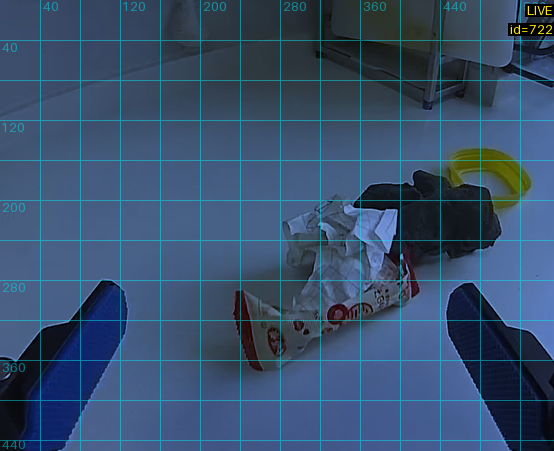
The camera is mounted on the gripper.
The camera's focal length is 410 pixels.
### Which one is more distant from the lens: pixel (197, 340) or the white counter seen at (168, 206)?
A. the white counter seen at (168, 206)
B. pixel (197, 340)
A

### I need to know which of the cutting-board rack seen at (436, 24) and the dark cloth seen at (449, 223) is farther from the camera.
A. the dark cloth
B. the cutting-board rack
B

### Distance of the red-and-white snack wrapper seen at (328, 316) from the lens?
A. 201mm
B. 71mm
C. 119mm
A

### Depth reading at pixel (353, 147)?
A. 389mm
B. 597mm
A

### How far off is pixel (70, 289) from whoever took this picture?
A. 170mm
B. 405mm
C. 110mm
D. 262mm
D

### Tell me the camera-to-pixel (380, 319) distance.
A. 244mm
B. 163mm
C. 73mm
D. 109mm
A

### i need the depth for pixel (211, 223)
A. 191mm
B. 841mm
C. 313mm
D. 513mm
C

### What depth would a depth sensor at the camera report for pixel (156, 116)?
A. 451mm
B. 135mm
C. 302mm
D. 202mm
A

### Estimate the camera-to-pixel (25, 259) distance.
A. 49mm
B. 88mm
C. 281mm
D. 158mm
C

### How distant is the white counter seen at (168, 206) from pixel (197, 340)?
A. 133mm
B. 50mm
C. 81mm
A

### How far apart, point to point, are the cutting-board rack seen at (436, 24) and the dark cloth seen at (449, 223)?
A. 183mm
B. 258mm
B

